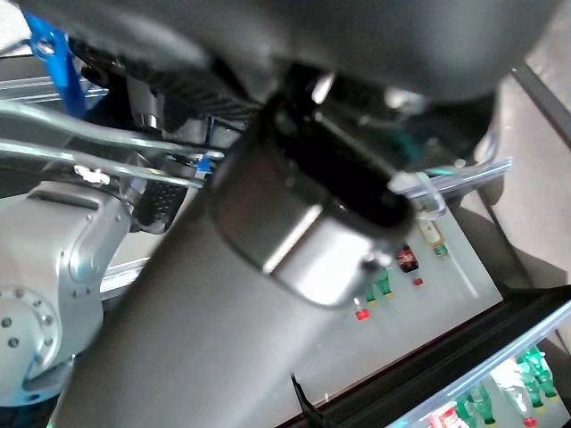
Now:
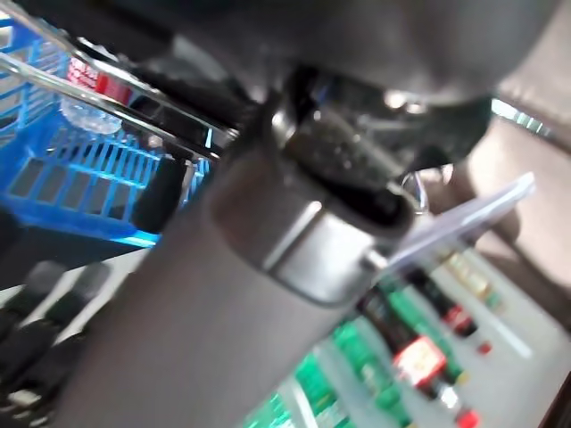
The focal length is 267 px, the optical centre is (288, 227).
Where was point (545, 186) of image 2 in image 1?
[534, 165]
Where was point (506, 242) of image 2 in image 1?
[486, 206]
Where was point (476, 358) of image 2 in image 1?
[410, 287]
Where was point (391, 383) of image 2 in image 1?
hidden
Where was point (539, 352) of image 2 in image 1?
[461, 293]
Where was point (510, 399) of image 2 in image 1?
[422, 316]
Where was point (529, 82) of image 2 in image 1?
[552, 60]
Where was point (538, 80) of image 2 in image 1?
[563, 59]
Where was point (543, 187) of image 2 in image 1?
[532, 165]
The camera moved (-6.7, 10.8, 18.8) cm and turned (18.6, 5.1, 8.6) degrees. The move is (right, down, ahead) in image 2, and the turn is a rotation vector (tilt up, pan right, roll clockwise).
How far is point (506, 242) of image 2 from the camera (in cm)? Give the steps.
Same point in image 1: (486, 206)
Lens distortion: small
Corrected for the turn = (486, 206) rotated by (-18.6, -5.1, -8.6) degrees = (454, 266)
Shift in x = 454 − 506 = -52 px
Pixels from centre = 454 − 288 = 166 px
Depth = (focal length × move right − pixels from centre × move ahead) / shift = (267 × (-6.7) − 166 × 18.8) / (-52) = (-1788.9 − 3120.8) / (-52) = -4909.7 / (-52) = 94.4 cm
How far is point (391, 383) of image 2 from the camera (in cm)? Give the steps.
Same point in image 1: hidden, so can't triangulate
Estimated depth ≈ 50.6 cm
